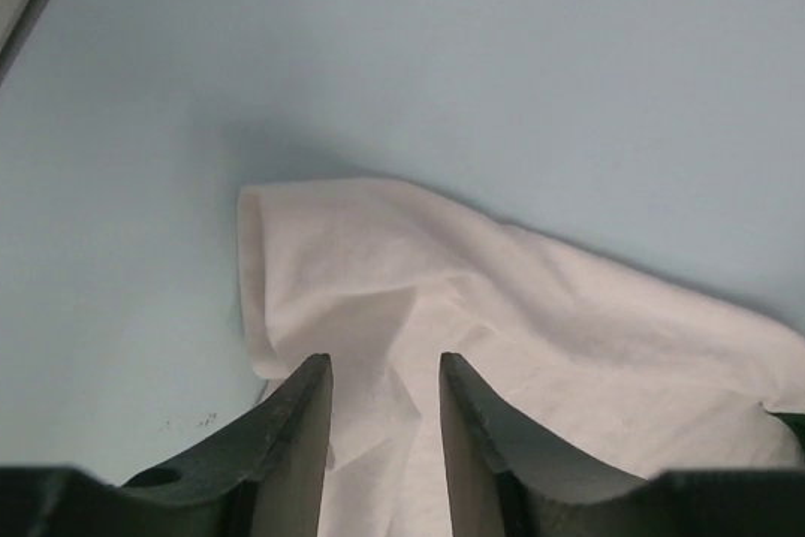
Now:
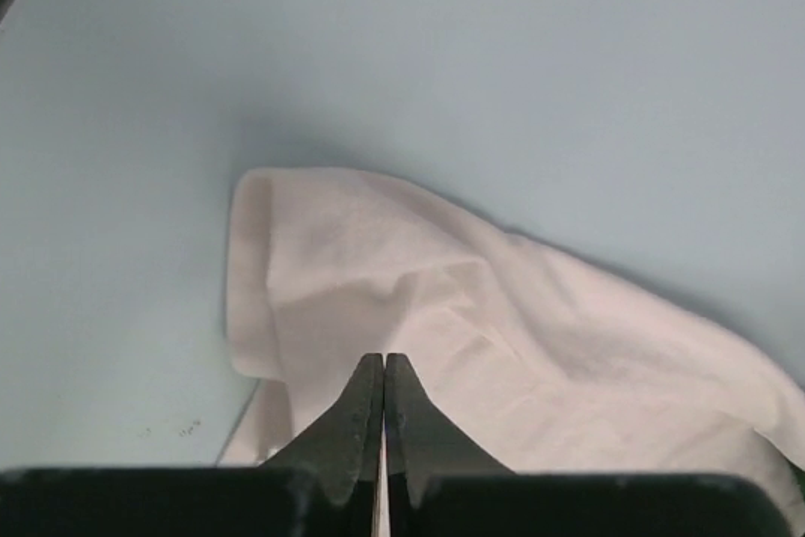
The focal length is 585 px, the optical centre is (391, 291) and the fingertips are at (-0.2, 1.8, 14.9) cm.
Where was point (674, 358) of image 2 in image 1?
[674, 336]
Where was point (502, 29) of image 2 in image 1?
[487, 33]
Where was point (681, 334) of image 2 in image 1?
[678, 314]
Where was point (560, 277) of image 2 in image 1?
[557, 264]
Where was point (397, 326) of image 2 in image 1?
[403, 321]
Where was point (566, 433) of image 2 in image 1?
[569, 417]
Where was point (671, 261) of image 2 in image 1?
[664, 245]
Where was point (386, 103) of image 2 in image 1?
[378, 110]
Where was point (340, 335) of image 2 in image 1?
[348, 333]
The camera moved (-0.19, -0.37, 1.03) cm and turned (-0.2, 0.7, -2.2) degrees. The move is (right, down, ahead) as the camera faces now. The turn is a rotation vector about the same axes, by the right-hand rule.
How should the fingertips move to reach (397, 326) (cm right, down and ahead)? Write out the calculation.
In image 1: (403, 321)
Lens distortion: small
Without the rotation = (403, 321) rotated by (0.2, -0.7, 2.2) degrees = (395, 319)
Parallax in y = 319 − 326 = -7 px, too small to triangulate
Estimated depth ≈ 21.0 cm
Right of the camera = (x − centre x) × depth ÷ focal length = (397 − 391) × 21.0 ÷ 585 = 0.2 cm
Down from the camera = (y − centre y) × depth ÷ focal length = (326 − 291) × 21.0 ÷ 585 = 1.3 cm
From the fingertips = (right, down, depth) − fingertips = (0.2, 1.3, 21.0) − (-0.2, 1.8, 14.9) = (0.4, -0.5, 6.1) cm
Between the fingers? no
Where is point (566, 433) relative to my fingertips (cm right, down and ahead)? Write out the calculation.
In image 1: (569, 417)
Lens distortion: small, but there's too little parallax to triangulate reliably
Estimated depth ≈ 29.4 cm
Right of the camera = (x − centre x) × depth ÷ focal length = (566 − 391) × 29.4 ÷ 585 = 8.8 cm
Down from the camera = (y − centre y) × depth ÷ focal length = (433 − 291) × 29.4 ÷ 585 = 7.1 cm
From the fingertips = (right, down, depth) − fingertips = (8.8, 7.1, 29.4) − (-0.2, 1.8, 14.9) = (9.0, 5.3, 14.5) cm
Between the fingers? no
